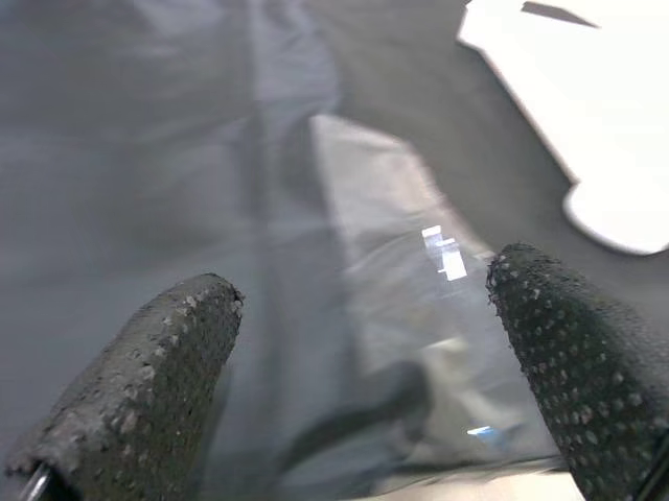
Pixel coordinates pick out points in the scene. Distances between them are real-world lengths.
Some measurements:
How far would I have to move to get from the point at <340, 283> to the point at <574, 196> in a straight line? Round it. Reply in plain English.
From the point at <340, 283> to the point at <574, 196> it is 16 centimetres.
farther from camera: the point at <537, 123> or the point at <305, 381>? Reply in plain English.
Between the point at <537, 123> and the point at <305, 381>, the more distant from the lens is the point at <537, 123>.
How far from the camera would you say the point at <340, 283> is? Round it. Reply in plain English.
The photo places the point at <340, 283> at a depth of 17 centimetres.
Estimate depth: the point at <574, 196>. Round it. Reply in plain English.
The camera sees the point at <574, 196> at a depth of 24 centimetres.
